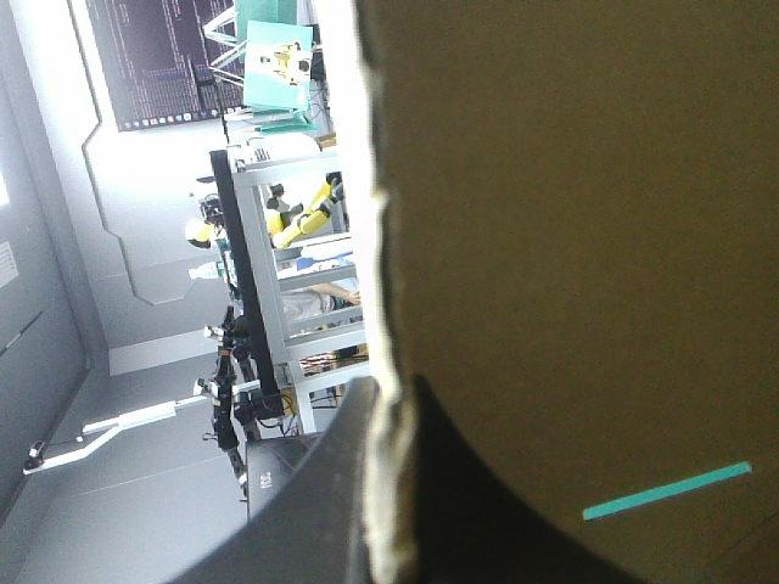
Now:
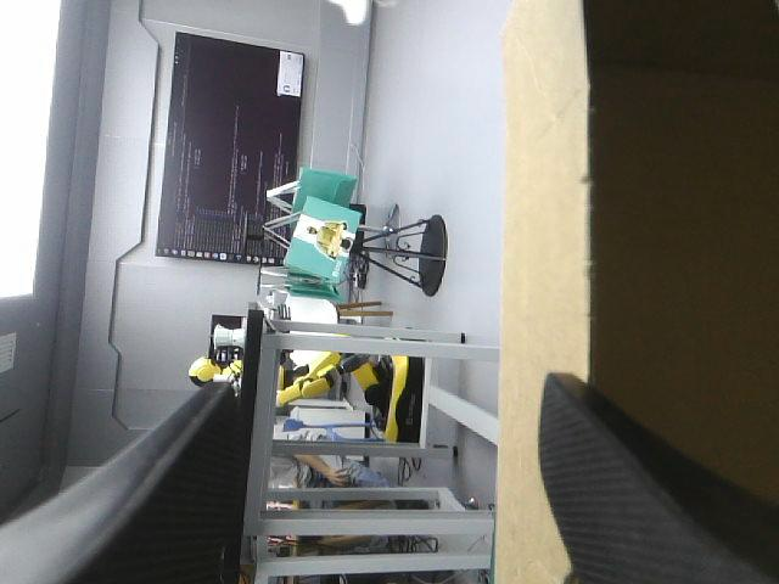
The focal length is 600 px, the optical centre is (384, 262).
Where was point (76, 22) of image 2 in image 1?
out of view
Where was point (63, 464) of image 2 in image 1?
[105, 348]
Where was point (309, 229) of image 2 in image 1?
[260, 59]
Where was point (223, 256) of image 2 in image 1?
[187, 116]
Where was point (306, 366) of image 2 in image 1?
[300, 205]
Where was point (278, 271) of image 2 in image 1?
[242, 114]
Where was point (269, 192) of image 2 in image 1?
[207, 28]
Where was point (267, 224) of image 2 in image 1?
[213, 64]
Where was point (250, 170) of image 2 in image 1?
[186, 14]
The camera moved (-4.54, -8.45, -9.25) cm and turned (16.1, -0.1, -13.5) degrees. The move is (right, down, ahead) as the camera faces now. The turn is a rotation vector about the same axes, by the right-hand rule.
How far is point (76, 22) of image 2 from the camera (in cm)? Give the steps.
In image 1: out of view, so can't triangulate
Depth ~ 526.3 cm
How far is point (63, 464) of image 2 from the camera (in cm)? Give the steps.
In image 1: (105, 348)
Lens distortion: small
Without the rotation = (105, 348) rotated by (-16.1, 0.1, 13.5) degrees = (54, 455)
Disparity in x = 54 - 63 = -9 px, too small to triangulate
Depth ~ 556.4 cm
